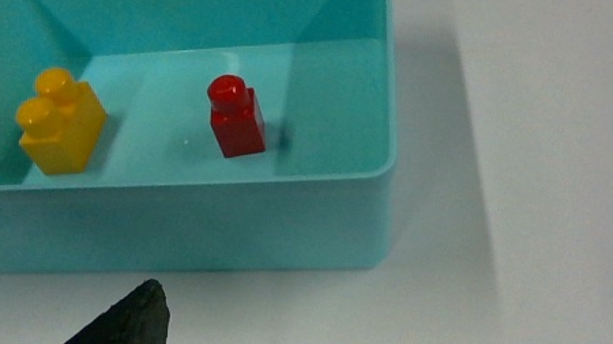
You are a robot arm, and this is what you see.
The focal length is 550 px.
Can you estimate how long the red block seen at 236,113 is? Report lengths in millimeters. Around 56 mm
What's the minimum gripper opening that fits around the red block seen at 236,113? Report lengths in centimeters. Around 3.1 cm
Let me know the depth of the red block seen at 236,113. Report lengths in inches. Around 14.2 in
